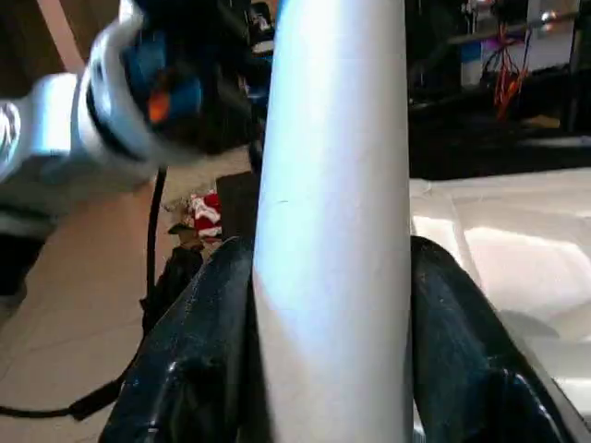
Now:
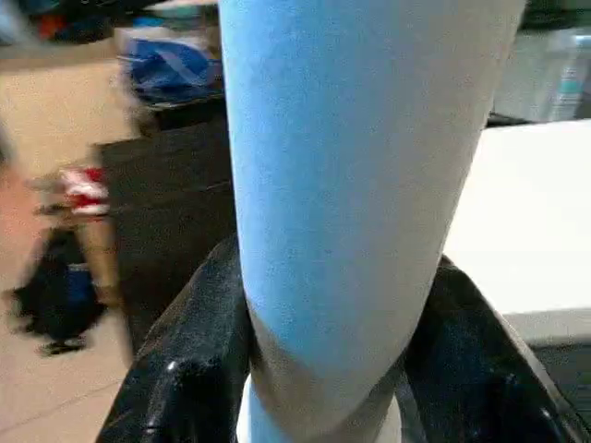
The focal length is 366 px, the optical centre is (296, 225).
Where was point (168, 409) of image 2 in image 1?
on the gripper
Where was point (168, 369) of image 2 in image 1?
on the gripper
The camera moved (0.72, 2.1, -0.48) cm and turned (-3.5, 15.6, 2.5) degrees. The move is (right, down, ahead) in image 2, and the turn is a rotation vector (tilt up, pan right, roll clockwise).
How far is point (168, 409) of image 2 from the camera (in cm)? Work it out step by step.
Match in image 1: it moves with the camera, so can't triangulate
Depth by eye ~ 5.3 cm
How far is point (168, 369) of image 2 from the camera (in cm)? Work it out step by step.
Match in image 1: it moves with the camera, so can't triangulate
Depth by eye ~ 5.7 cm
